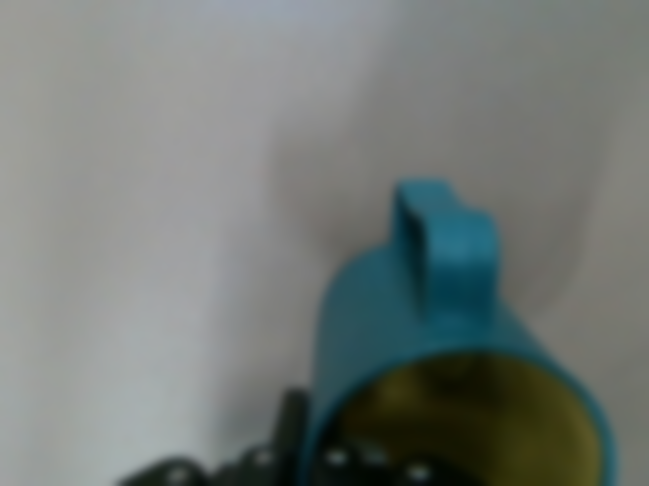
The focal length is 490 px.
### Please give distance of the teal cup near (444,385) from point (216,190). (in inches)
4.9 inches.

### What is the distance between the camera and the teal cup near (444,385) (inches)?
8.0 inches.

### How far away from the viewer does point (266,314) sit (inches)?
8.3 inches.

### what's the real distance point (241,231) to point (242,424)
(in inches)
3.6 inches.

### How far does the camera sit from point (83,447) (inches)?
9.2 inches.

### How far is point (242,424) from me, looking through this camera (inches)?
8.9 inches.

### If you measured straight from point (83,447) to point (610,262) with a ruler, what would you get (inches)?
9.8 inches.

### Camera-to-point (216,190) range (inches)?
7.8 inches.

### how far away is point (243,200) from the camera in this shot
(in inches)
7.8 inches.

